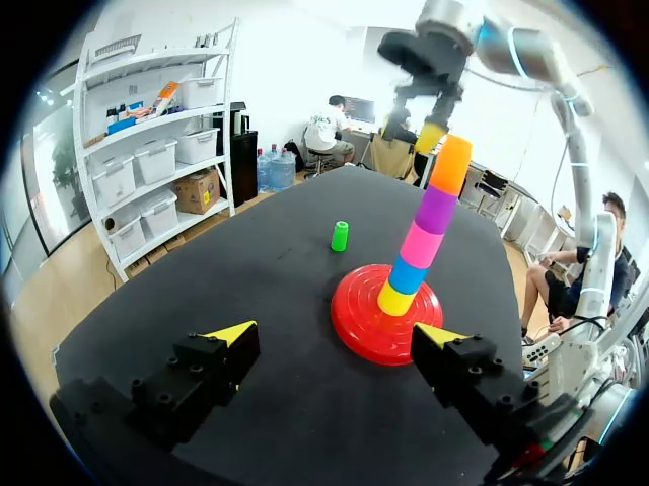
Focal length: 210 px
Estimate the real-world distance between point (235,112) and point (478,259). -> Around 76.7 in.
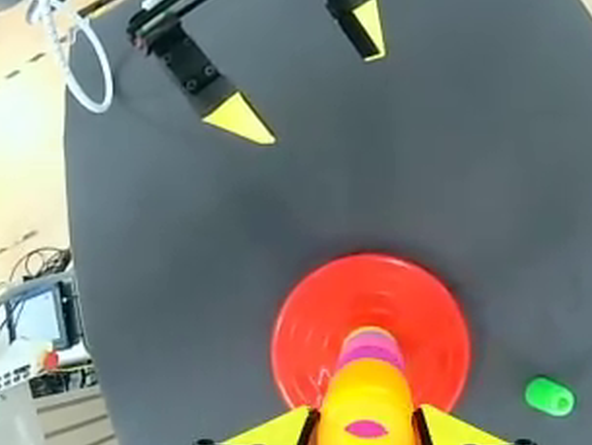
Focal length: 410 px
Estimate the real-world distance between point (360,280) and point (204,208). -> Around 6.6 in.
